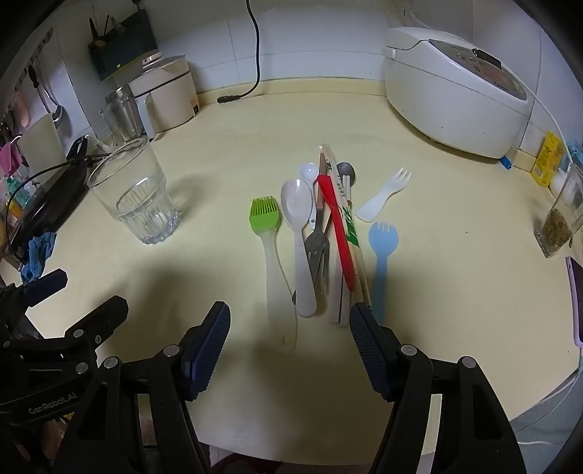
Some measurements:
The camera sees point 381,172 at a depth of 261 mm.
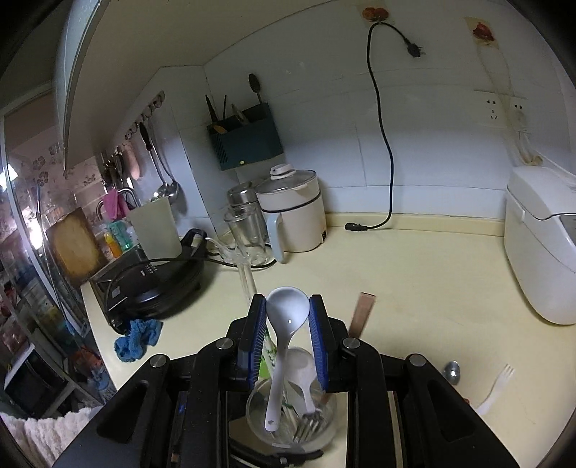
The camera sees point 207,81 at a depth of 589 mm.
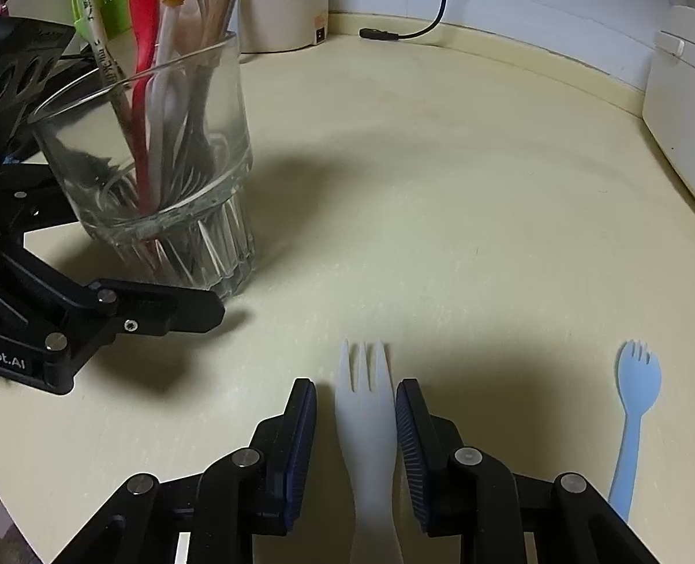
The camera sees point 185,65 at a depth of 90 mm.
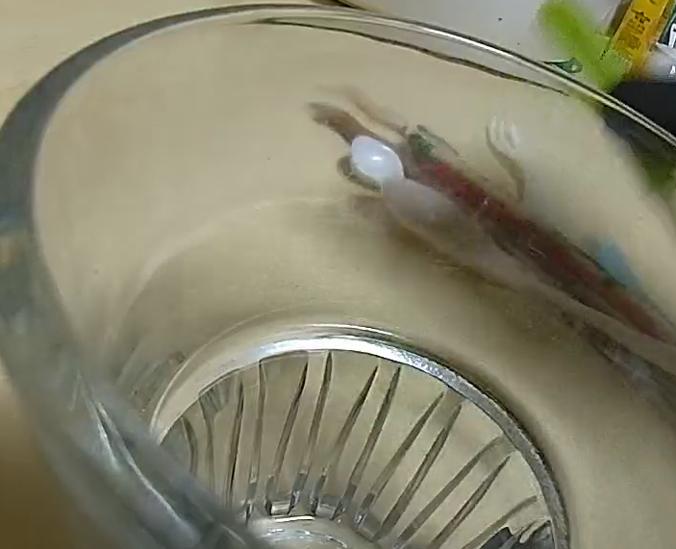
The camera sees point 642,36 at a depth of 584 mm.
